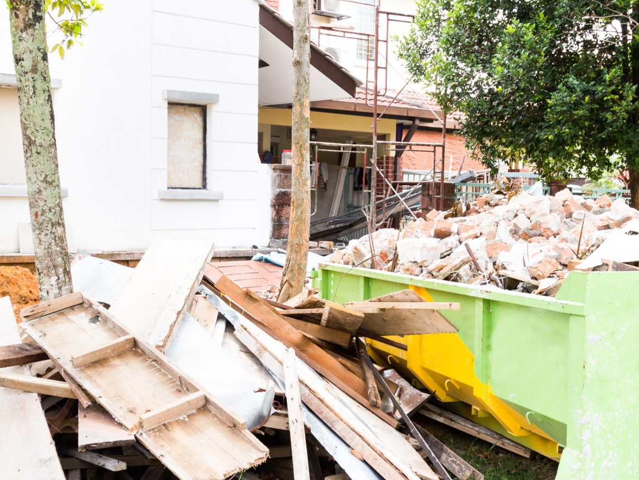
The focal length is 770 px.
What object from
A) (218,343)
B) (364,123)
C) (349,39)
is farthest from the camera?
(349,39)

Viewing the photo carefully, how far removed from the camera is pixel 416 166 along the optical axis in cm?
1917

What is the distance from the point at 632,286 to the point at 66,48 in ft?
19.2

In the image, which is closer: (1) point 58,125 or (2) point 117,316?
(2) point 117,316

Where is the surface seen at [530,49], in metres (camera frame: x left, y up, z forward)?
(-2.85, 2.55, 10.45)

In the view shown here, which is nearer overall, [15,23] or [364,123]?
[15,23]

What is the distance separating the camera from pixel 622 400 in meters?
3.23

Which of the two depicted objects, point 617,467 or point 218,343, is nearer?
point 617,467

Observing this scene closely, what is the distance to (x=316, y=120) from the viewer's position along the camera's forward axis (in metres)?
16.7

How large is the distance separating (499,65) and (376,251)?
19.1ft

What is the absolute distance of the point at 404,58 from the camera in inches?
490

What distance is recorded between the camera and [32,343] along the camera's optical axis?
13.5 ft

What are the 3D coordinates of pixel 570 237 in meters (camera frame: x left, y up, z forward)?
(-1.59, 0.01, 4.82)

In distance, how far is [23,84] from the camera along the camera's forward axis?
472 cm

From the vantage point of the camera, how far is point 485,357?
411cm

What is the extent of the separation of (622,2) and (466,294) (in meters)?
7.25

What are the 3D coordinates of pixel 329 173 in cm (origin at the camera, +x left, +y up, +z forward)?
(-23, 139, 1635)

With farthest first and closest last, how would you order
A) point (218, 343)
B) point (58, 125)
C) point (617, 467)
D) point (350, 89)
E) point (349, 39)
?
point (349, 39), point (350, 89), point (58, 125), point (218, 343), point (617, 467)

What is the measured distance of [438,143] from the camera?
62.5 ft

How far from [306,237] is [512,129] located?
16.4 feet

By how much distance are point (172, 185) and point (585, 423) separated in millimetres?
9103

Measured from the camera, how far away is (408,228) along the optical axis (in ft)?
21.5

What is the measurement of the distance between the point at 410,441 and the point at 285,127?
13.0 metres
